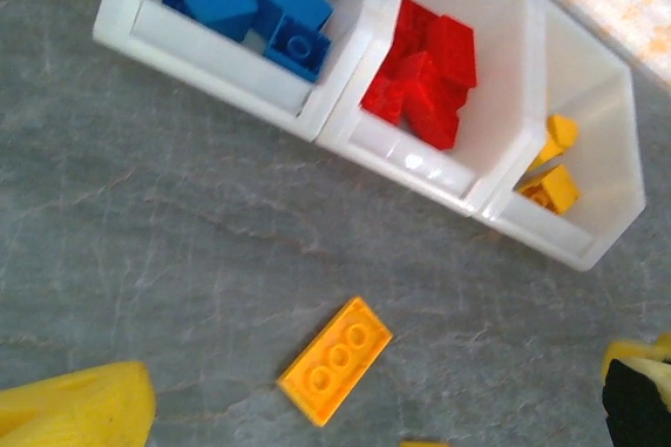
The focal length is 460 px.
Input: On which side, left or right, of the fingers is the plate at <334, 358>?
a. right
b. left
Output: b. left
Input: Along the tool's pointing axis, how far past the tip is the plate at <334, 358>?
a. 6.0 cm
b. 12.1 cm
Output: b. 12.1 cm
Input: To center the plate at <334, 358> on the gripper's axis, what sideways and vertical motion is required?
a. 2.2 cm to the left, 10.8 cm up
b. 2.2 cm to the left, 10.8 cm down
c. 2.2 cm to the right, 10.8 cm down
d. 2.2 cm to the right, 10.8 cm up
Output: b. 2.2 cm to the left, 10.8 cm down
